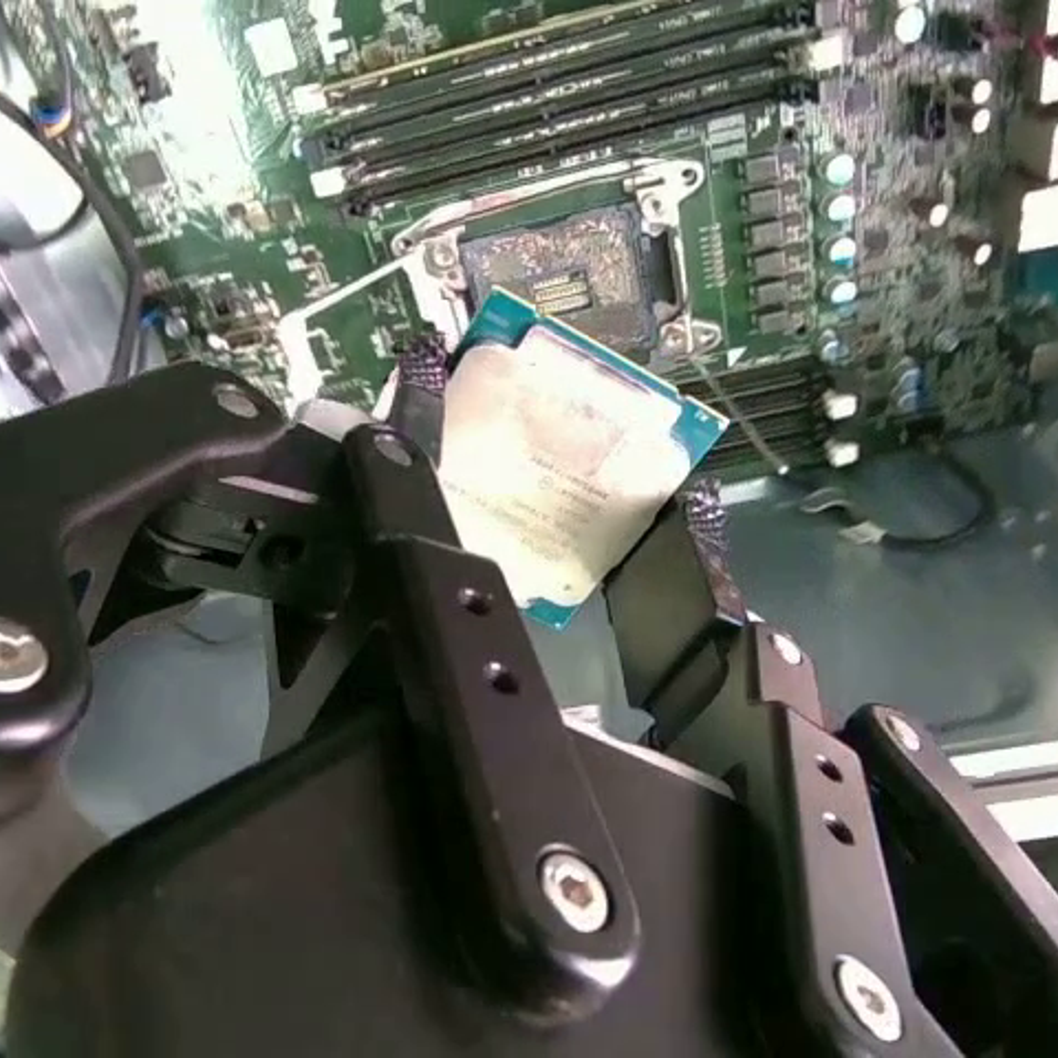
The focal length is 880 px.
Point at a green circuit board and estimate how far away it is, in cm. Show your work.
Pixel: (706, 181)
Edge pixels: (137, 229), (992, 229)
Size in the image = 992 - 137 = 855 px
True size ≈ 28.1 cm
Distance = focal length * true size / size in the image = 880 * 28.1 / 855 = 28.9 cm
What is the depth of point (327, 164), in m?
0.264
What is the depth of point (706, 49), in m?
0.254
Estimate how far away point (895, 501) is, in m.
0.311
